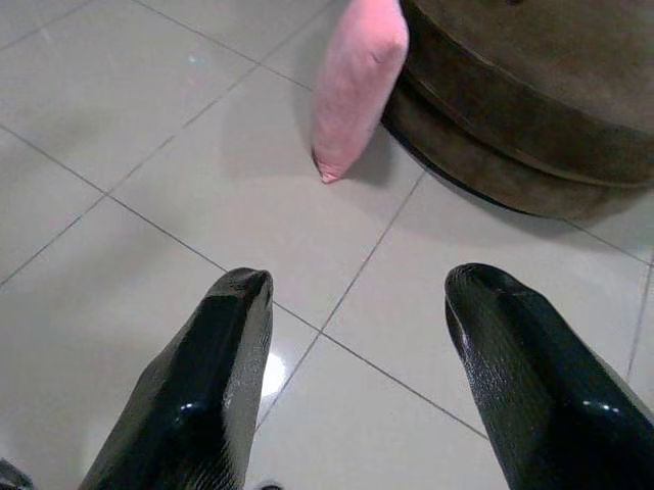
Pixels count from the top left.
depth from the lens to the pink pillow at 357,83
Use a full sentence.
The distance between the lens and the pink pillow at 357,83 is 765 mm.
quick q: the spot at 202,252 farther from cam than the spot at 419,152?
no
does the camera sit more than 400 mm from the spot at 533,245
yes
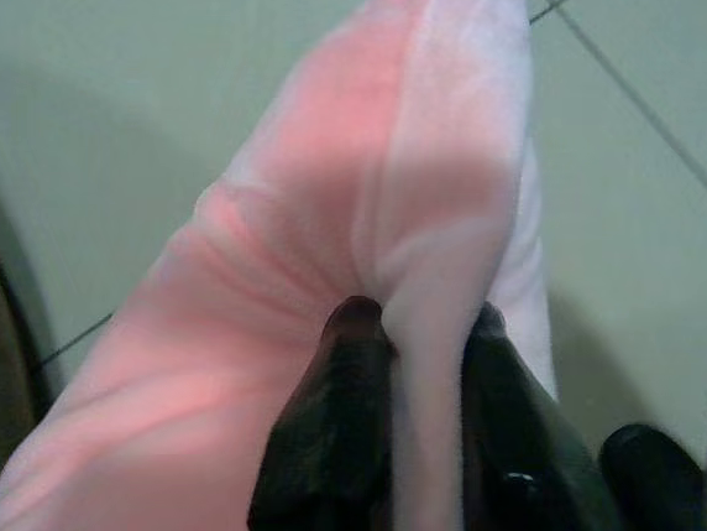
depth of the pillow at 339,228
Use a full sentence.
The distance between the lens and the pillow at 339,228 is 101 mm.
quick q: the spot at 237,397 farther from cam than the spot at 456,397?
yes
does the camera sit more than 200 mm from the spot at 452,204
no
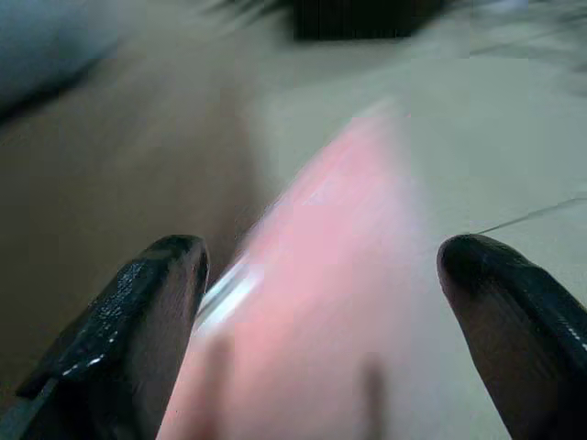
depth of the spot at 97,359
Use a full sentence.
The distance between the lens and the spot at 97,359 is 58 mm.
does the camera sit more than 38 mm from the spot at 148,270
yes
